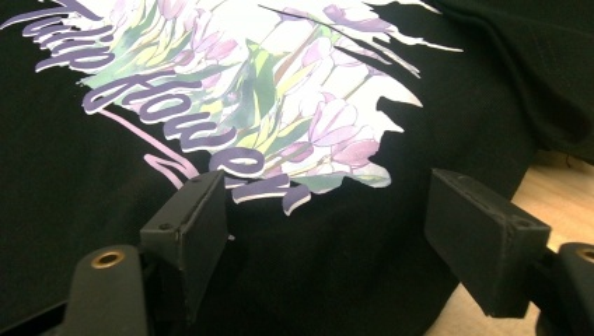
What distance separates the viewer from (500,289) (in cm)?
6.9

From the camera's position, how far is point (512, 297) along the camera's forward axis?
0.225 feet

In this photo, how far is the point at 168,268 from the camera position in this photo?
67 mm

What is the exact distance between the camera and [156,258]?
0.067 meters
